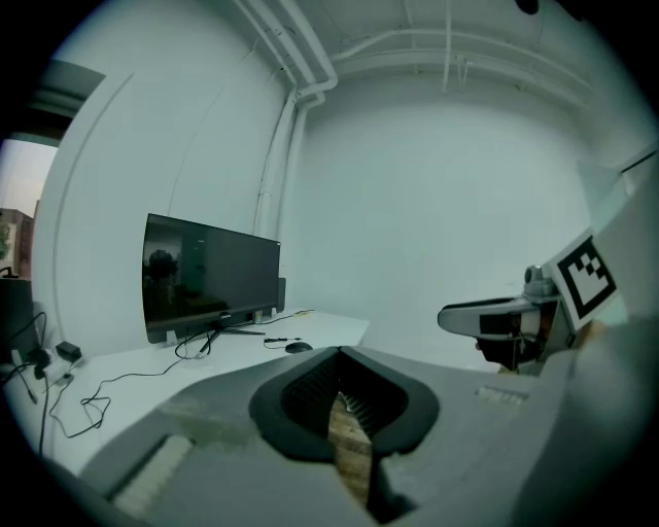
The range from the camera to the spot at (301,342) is 0.588 m.
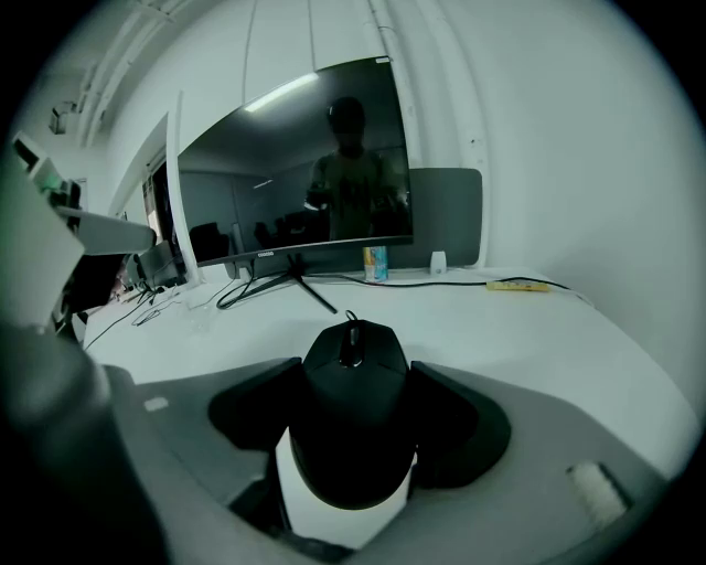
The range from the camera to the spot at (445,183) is 0.316 m.
